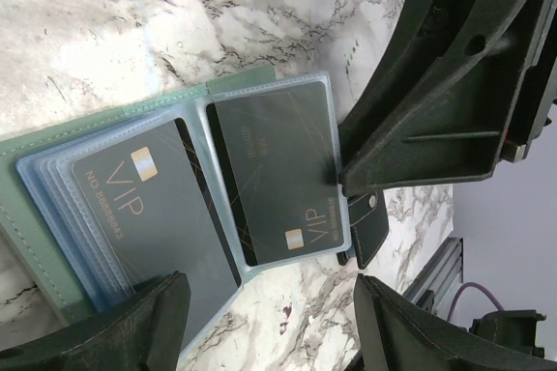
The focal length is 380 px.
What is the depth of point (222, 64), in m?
0.192
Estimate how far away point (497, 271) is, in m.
0.694
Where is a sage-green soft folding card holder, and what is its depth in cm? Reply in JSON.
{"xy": [1, 188], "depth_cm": 11.0}
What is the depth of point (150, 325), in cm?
11.0
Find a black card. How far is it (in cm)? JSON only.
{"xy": [272, 134], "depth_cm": 17.4}
